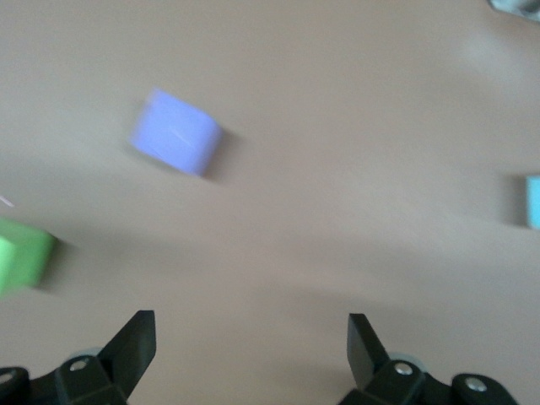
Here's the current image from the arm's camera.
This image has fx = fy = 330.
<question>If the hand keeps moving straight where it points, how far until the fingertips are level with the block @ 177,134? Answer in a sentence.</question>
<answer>The remaining forward travel before the fingers are even with the block @ 177,134 is 6.1 in.</answer>
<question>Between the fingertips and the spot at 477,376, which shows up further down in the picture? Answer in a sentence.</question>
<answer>In the picture, the spot at 477,376 appears further down.</answer>
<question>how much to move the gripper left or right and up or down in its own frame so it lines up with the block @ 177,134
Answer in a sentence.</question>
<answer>The alignment correction needed for the block @ 177,134 in the gripper's own frame is 3.1 in left and 4.6 in up.</answer>
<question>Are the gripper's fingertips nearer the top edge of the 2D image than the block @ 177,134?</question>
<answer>No.</answer>
